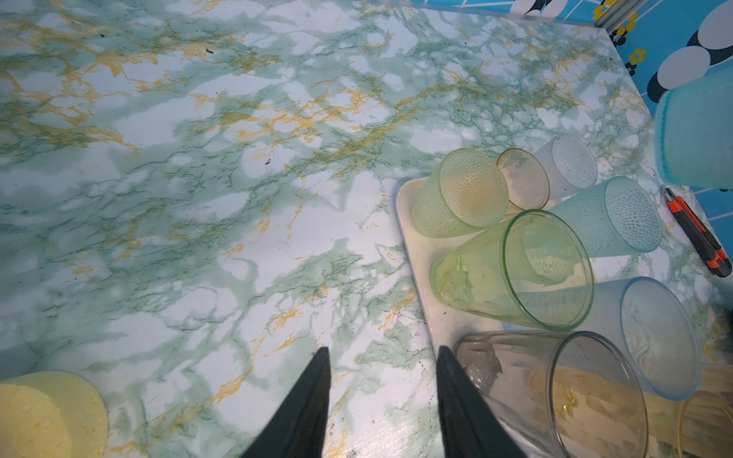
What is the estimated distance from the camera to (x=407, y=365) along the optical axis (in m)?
0.277

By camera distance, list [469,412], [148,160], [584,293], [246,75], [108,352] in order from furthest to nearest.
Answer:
[246,75] > [148,160] > [108,352] > [584,293] > [469,412]

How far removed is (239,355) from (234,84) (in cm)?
28.6

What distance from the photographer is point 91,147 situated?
0.254 metres

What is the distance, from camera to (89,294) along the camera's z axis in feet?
0.731

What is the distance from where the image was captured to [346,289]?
28.3 cm

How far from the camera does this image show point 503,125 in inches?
16.65

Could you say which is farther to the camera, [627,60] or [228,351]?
[627,60]

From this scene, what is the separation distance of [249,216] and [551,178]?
35.6 cm

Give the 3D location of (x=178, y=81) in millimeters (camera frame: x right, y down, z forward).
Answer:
(-238, -141, 297)

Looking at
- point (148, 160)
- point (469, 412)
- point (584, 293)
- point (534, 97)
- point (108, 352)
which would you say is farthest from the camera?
point (534, 97)

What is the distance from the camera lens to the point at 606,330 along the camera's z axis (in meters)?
0.196

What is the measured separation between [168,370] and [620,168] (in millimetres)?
707

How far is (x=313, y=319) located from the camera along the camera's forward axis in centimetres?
26.5

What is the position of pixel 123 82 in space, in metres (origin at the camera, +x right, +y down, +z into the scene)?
(-0.284, -0.132, 0.280)

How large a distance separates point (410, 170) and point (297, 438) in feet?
1.025

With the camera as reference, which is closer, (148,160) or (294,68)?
(148,160)

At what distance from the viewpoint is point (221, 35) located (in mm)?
329

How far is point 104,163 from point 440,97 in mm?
414

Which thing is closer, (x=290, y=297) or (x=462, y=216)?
(x=462, y=216)

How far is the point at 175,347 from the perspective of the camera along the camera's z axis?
0.750 feet

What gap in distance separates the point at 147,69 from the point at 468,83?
435 mm

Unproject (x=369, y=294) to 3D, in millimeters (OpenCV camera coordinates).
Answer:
(-14, 86, 288)
